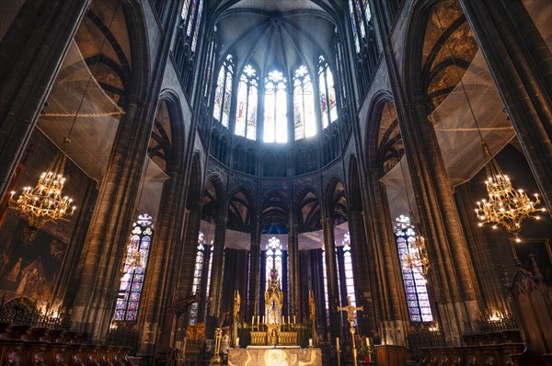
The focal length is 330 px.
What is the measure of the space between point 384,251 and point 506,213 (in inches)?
271

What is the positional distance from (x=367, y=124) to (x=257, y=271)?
13.0 metres

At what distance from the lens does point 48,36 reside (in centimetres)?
730

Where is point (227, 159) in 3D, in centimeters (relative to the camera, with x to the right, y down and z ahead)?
(-380, -185, 2616)

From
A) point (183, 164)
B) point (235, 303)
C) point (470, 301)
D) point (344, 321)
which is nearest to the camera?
point (470, 301)

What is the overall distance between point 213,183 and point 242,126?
21.8ft

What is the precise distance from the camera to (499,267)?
16000 mm

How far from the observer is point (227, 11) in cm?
2631

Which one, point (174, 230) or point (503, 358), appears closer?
point (503, 358)

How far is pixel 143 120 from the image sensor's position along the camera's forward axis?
42.5 ft

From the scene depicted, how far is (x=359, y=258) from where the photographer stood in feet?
66.8

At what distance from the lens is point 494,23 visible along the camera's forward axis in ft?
25.5

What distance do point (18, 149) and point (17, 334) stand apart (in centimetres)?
369

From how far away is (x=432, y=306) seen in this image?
2202cm

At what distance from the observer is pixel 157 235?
53.1 feet

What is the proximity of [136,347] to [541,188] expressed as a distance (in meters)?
14.0

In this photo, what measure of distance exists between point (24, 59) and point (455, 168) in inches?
672

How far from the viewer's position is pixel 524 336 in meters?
6.41

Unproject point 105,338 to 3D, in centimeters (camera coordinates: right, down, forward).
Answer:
(-513, 469, 999)

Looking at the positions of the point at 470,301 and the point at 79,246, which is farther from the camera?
the point at 79,246

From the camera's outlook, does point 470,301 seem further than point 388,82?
No

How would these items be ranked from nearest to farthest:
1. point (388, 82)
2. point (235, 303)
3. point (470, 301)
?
point (470, 301) → point (235, 303) → point (388, 82)

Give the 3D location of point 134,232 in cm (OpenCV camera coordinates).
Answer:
(-1058, 369, 2489)
